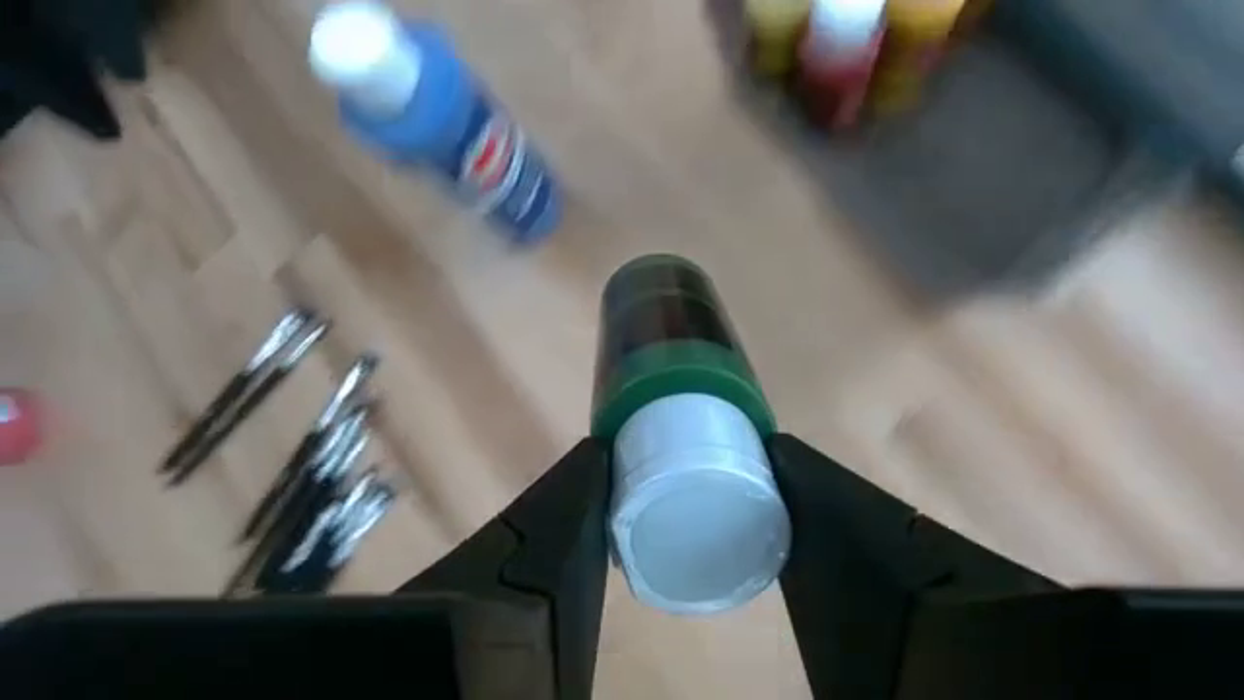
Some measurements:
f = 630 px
If you cropped rows off the bottom of the photo one at a time, which of the red paint bottle at column 840, row 47 or the white cap at column 696, row 508 would disappear first?
The white cap.
With two side-by-side cameras at this spot, which would have the bigger pixel offset between views: the white cap at column 696, row 508 or the red paint bottle at column 840, row 47?
The white cap.
Looking from the bottom of the picture upward, is the red paint bottle at column 840, row 47 seen earlier than the white cap at column 696, row 508?
No.
Taking x to grow rightward, would the offset dx = x_centre - x_object for the red paint bottle at column 840, row 47 be negative or positive?
Negative.
